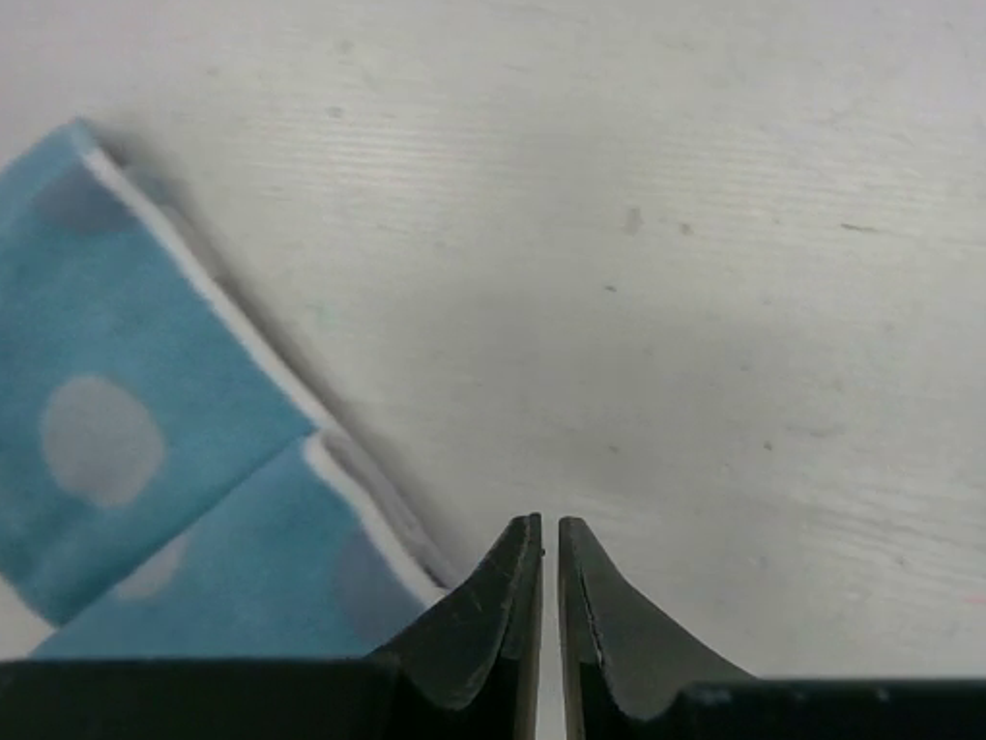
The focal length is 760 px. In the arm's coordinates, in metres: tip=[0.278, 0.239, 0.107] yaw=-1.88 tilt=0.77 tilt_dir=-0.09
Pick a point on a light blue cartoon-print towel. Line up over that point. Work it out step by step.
Light blue cartoon-print towel: pixel (124, 451)
Spot straight below the gripper: (611, 465)
Offset right in the image ≈ -0.157 m
Offset up in the image ≈ 0.004 m
Image right, in the arm's axes = (cos(yaw), sin(yaw)) = (cos(-1.88), sin(-1.88)) = (-0.304, -0.953)
Image up, in the arm's axes = (-sin(yaw), cos(yaw)) = (0.953, -0.304)
Move = offset right × image right + offset up × image up = -0.157 × (-0.304, -0.953) + 0.004 × (0.953, -0.304) = (0.052, 0.148) m
Goal = tip + move = (0.278, 0.239) + (0.052, 0.148) = (0.330, 0.387) m
Distance to move = √(0.052² + 0.148²) = 0.157 m
Lined up before the move (within 0.02 m)? 0.157 ≥ 0.02, so no
